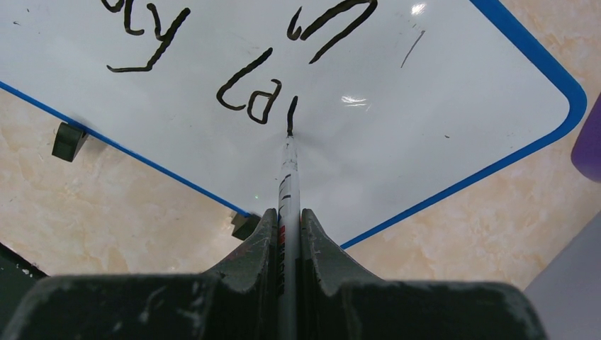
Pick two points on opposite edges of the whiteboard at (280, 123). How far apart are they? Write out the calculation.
Real size ≈ 29.5 cm
Endpoints: (74, 123), (576, 123)
Size in the image = 576 - 74 = 502 px
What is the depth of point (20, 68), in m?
0.186
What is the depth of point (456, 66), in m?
0.130
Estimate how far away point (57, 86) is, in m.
0.191
